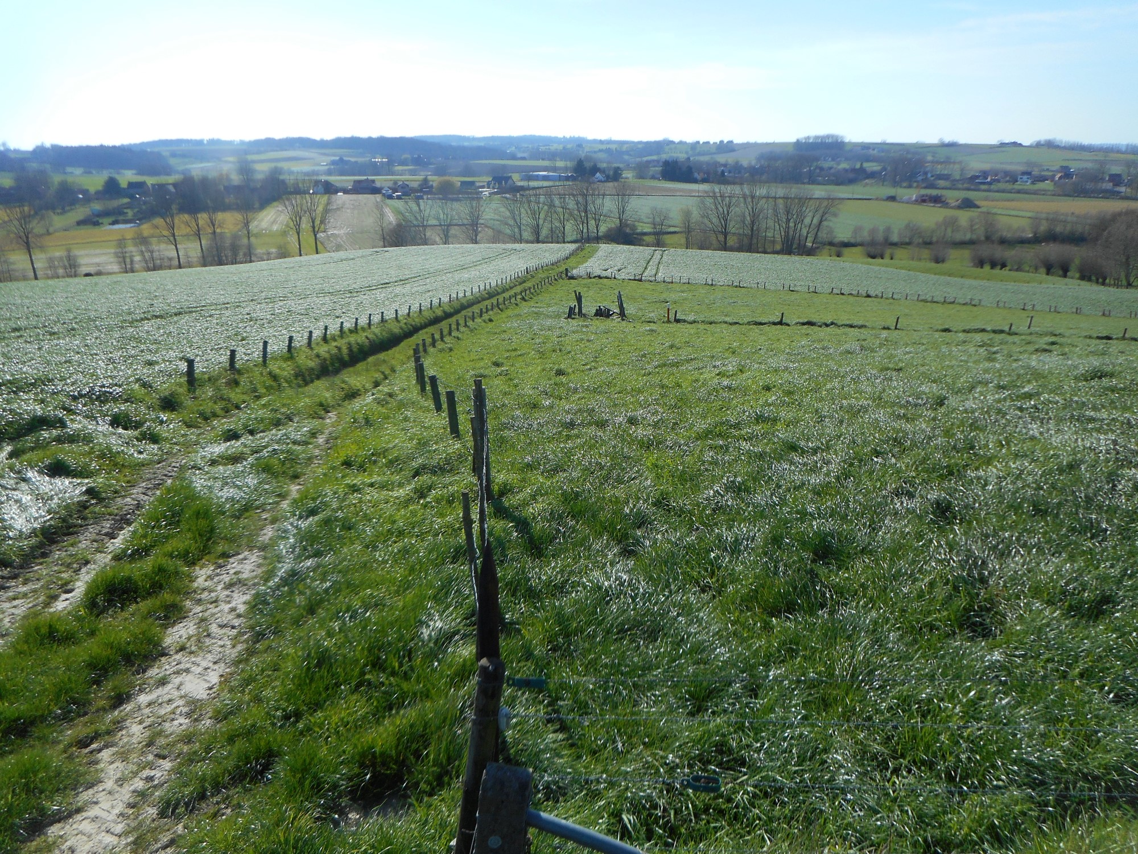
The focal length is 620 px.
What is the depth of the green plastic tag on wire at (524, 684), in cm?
373.8
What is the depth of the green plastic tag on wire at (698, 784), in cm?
366.6
